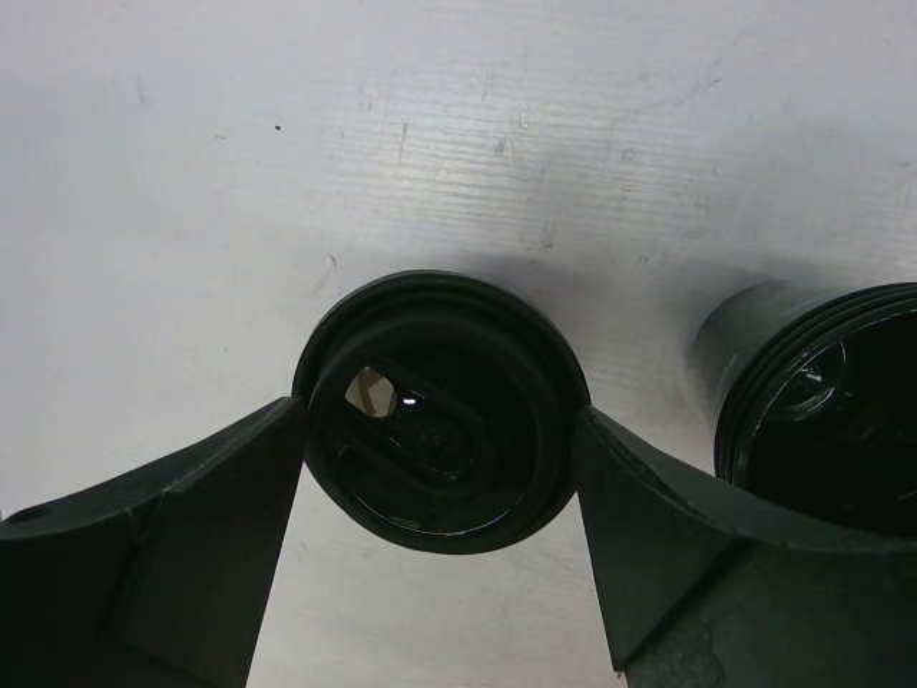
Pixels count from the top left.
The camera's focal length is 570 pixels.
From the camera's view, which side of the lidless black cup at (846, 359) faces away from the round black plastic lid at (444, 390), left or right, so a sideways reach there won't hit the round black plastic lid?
right
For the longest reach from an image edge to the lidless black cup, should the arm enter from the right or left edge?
left
